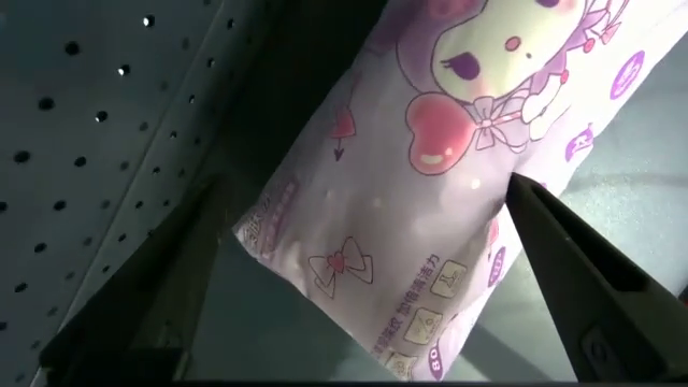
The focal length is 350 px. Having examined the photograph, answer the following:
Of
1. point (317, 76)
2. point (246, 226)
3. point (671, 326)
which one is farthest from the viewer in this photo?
point (317, 76)

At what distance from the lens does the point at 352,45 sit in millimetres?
239

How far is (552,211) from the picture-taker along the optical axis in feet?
0.34

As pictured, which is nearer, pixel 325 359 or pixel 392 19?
pixel 392 19

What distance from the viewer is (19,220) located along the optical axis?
18.2cm

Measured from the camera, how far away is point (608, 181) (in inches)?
7.68

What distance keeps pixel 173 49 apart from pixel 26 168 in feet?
0.31

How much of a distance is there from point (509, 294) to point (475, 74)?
15.3 cm

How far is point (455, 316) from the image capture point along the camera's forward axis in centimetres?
13.2

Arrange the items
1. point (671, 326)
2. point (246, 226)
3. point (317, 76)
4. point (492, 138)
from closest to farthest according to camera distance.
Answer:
point (671, 326) → point (492, 138) → point (246, 226) → point (317, 76)

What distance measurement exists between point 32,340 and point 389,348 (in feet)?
0.79

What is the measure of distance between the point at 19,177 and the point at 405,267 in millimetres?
190

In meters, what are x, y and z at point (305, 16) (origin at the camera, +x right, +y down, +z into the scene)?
(-0.027, -0.127, 0.243)

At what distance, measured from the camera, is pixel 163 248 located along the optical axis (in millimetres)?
91

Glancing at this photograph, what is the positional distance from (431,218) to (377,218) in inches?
0.70

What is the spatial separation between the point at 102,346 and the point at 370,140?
90 millimetres

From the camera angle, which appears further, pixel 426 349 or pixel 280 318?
pixel 280 318

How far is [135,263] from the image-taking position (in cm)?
8.5

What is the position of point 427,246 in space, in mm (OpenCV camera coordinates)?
(27, 15, 119)

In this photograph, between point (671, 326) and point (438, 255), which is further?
point (438, 255)

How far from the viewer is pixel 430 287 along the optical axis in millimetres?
124

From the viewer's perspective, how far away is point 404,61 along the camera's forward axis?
112 millimetres

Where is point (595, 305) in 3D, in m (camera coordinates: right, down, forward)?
(0.057, 0.024, 0.081)
